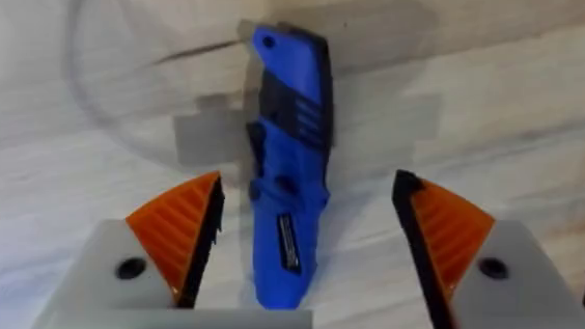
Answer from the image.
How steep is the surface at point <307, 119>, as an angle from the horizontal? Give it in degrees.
4

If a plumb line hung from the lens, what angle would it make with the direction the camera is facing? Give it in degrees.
27

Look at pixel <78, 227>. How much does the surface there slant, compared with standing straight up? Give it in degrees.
90

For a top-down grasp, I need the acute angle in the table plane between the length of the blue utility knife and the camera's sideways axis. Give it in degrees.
88

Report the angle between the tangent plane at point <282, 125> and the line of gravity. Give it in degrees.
71

